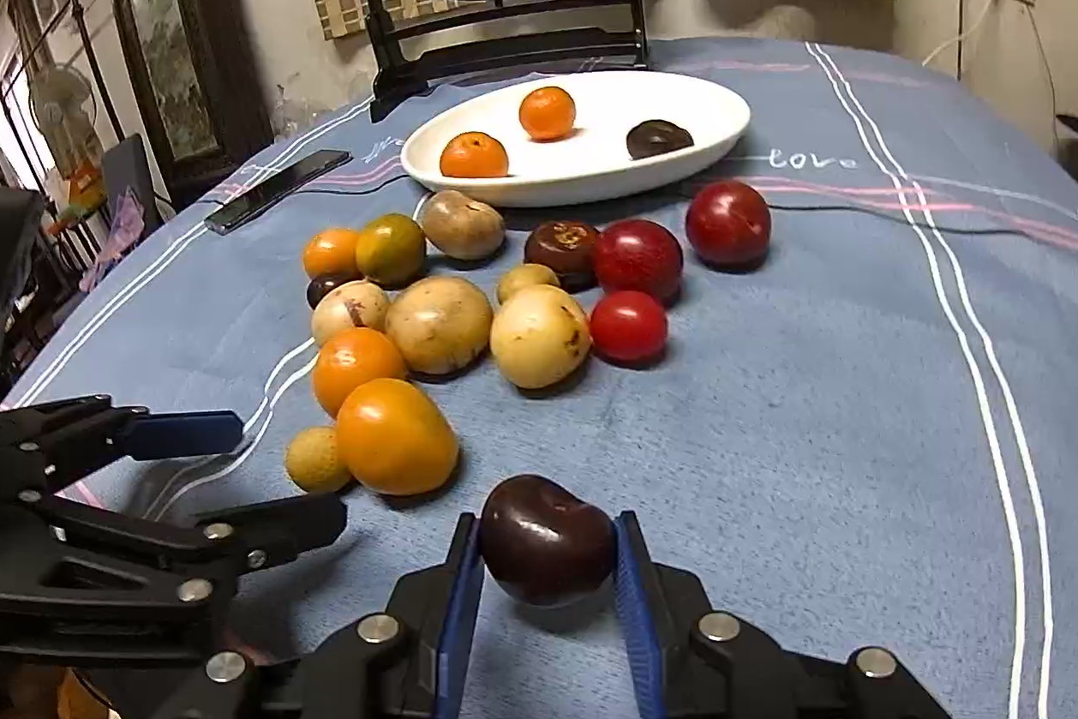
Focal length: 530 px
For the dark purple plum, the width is 3.0cm.
